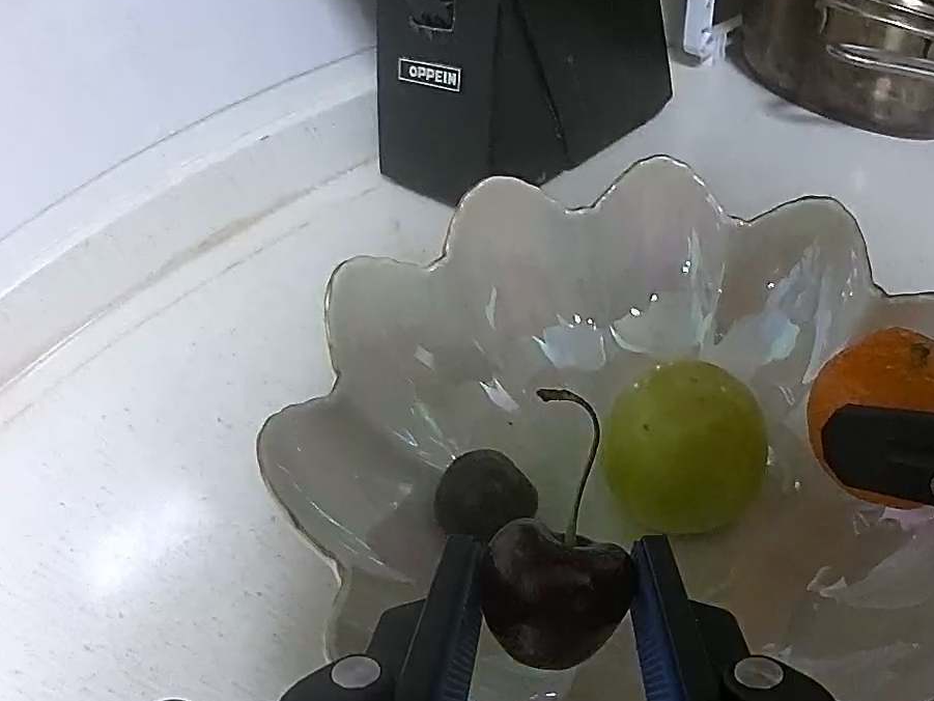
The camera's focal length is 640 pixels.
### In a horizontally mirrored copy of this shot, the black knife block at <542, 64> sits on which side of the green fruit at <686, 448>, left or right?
right

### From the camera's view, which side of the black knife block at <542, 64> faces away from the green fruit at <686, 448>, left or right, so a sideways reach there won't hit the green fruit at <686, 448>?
left

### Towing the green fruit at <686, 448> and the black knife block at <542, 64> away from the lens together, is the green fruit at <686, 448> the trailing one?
yes

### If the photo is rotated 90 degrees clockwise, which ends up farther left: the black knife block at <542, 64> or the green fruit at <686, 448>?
the green fruit

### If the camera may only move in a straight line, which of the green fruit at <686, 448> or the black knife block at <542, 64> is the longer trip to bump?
the black knife block

